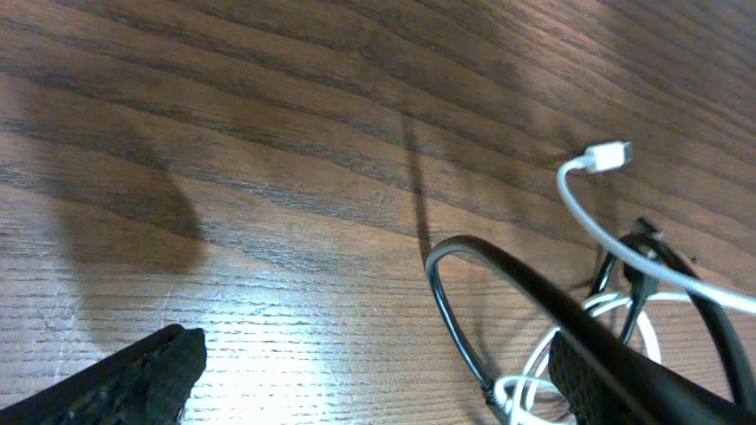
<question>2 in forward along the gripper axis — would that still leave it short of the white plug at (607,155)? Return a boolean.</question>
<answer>True</answer>
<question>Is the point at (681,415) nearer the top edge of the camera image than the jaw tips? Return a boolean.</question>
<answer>False</answer>
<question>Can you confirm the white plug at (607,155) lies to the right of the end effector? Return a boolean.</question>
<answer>True</answer>
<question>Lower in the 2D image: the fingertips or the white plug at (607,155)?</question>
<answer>The fingertips</answer>
